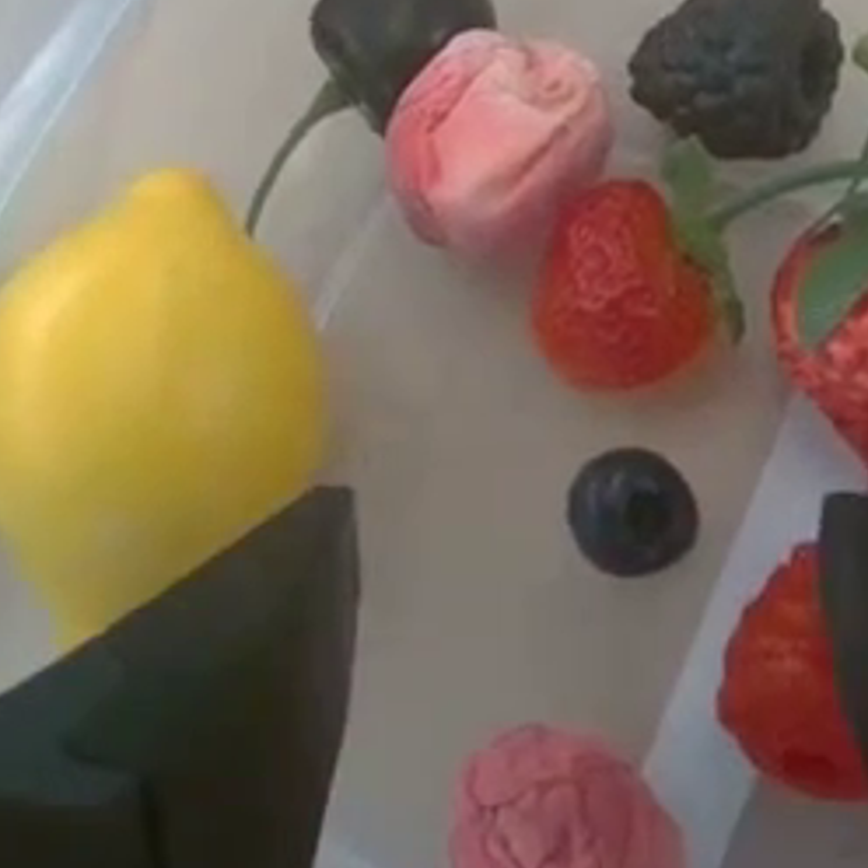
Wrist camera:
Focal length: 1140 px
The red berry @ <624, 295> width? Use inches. 0.8
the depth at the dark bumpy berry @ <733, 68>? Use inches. 5.4
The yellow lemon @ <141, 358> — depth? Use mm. 130
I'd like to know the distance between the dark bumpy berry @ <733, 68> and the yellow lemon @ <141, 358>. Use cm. 7.8
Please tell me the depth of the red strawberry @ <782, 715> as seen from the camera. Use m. 0.114
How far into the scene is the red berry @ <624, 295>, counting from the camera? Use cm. 13.2
